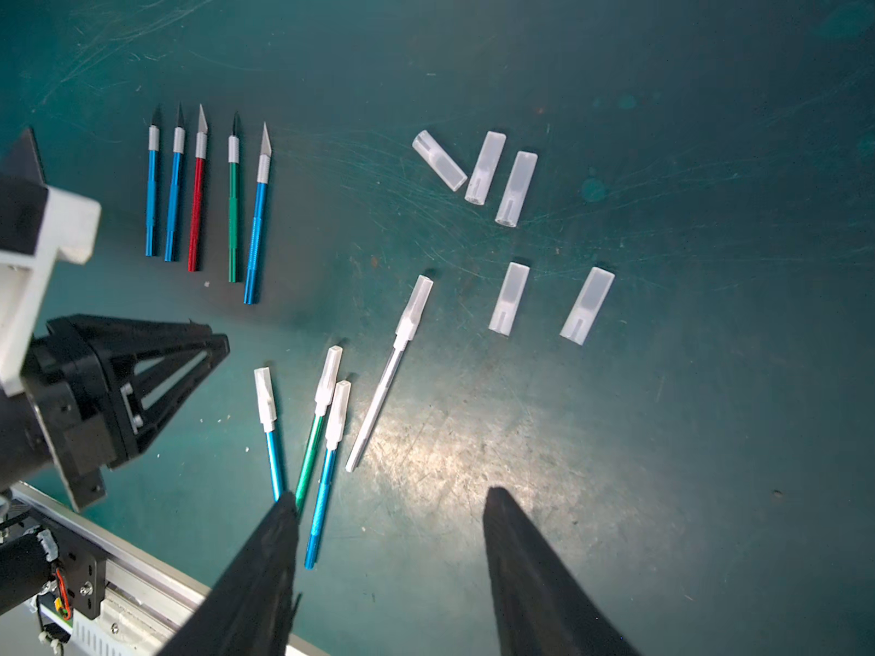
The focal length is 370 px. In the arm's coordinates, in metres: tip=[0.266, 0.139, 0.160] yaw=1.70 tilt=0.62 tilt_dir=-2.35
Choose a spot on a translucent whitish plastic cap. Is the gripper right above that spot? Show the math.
Translucent whitish plastic cap: pixel (506, 308)
Spot straight below the gripper: (482, 397)
Gap right in the picture ≈ 0.015 m
Gap up in the picture ≈ 0.053 m
Picture right, in the arm's axes = (cos(yaw), sin(yaw)) = (cos(1.70), sin(1.70)) = (-0.129, 0.992)
Picture up, in the arm's axes = (-sin(yaw), cos(yaw)) = (-0.992, -0.129)
Move = gap right * picture right + gap up * picture up = 0.015 * (-0.129, 0.992) + 0.053 * (-0.992, -0.129) = (-0.055, 0.008) m
Target = tip + move = (0.266, 0.139) + (-0.055, 0.008) = (0.211, 0.147) m
Length of the move = sqrt((-0.055)^2 + 0.008^2) = 0.056 m
Lined up (within 0.02 m)? 0.056 >= 0.02, so no
